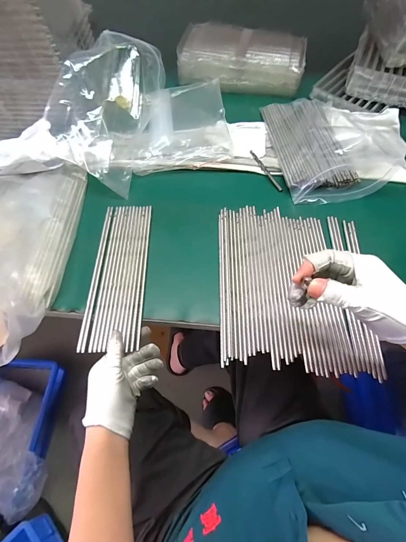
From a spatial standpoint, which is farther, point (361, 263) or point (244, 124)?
point (244, 124)

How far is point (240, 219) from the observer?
484 millimetres

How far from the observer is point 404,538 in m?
0.164

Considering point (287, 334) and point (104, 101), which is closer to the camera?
point (287, 334)

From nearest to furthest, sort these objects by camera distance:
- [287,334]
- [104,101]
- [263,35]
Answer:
[287,334] → [104,101] → [263,35]

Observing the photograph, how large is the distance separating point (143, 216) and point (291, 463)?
402mm

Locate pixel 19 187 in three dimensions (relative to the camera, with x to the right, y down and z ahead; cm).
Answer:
(-30.3, -13.8, 46.4)

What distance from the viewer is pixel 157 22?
95.3 centimetres

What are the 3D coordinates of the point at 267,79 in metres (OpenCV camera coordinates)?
(0.142, -0.422, 0.621)

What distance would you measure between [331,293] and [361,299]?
27 mm

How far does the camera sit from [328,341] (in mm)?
378

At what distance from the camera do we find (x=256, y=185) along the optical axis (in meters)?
0.532

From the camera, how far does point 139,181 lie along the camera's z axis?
1.739ft

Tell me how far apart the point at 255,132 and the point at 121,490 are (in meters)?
0.629

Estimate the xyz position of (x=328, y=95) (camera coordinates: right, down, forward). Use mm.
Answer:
(278, -388, 623)

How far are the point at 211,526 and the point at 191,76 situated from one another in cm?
77.3

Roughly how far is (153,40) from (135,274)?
3.210 ft

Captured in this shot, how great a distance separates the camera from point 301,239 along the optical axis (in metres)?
0.459

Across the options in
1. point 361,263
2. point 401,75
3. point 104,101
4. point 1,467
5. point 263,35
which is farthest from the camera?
point 1,467

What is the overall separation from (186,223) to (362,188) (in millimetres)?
323

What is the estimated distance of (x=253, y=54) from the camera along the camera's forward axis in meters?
0.619

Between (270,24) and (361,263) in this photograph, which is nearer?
(361,263)

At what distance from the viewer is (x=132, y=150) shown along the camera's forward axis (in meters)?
0.538
